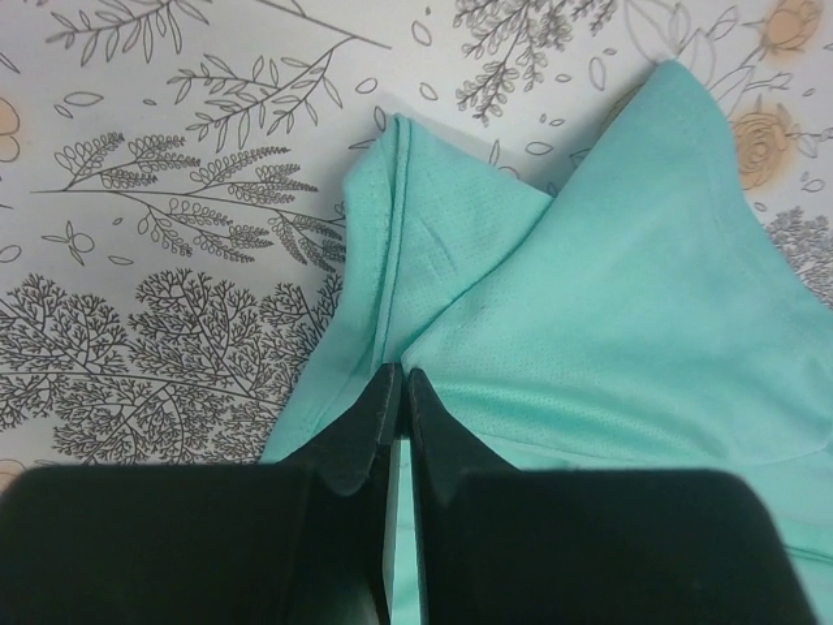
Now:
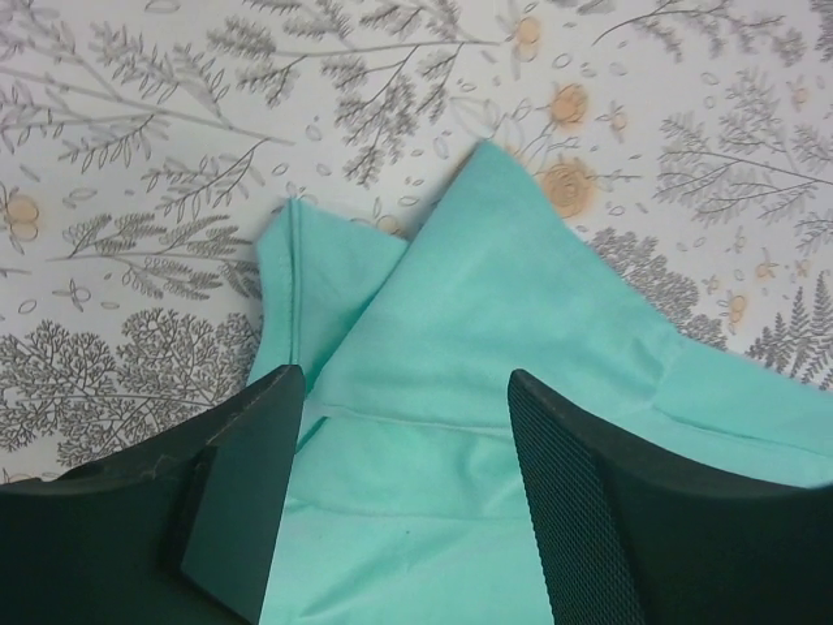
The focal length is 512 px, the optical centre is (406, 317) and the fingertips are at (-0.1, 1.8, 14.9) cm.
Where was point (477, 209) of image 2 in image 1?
[648, 161]
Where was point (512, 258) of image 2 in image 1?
[678, 238]
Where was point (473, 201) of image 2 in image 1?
[645, 149]
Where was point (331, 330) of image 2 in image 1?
[433, 315]
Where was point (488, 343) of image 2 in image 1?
[623, 353]
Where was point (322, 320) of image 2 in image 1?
[424, 300]
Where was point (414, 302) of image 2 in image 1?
[542, 291]
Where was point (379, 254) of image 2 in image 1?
[514, 211]
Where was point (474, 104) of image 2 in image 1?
[658, 9]
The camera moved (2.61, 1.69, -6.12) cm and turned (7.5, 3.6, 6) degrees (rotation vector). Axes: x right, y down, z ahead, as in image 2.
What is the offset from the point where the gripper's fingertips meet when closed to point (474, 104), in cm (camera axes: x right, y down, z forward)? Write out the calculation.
In image 1: (658, 9)
Lens distortion: small
Without the rotation = (658, 9) rotated by (-7.5, -3.6, -6) degrees = (577, 80)
Parallax in x = 577 - 474 = 103 px
Pixels from centre = 577 - 406 = 171 px
Depth = (focal length × move right - pixels from centre × move ahead) / parallax = (512 × 2.61 - 171 × (-6.12)) / 103 = (1336.32 - (-1046.52)) / 103 = 2382.84 / 103 = 23.1 cm
Right of the camera = (x - centre x) × depth / focal length = (474 - 406) × 23.1 / 512 = 3.1 cm
Down from the camera = (y - centre y) × depth / focal length = (104 - 317) × 23.1 / 512 = -9.6 cm
Offset = (right, down, depth) - fingertips = (3.1, -9.6, 23.1) - (-0.1, 1.8, 14.9) = (3.2, -11.4, 8.2) cm
Between the fingers? no
